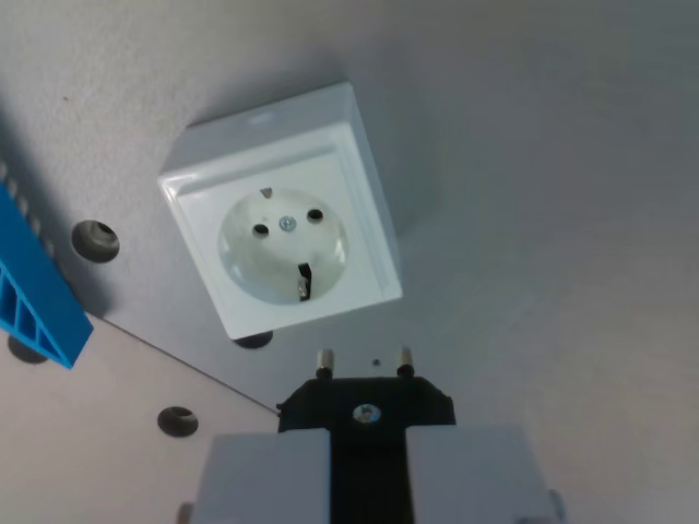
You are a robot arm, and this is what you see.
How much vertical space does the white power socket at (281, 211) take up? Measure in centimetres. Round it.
approx. 5cm
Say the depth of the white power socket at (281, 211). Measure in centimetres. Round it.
approx. 22cm
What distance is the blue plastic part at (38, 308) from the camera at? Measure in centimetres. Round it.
approx. 24cm
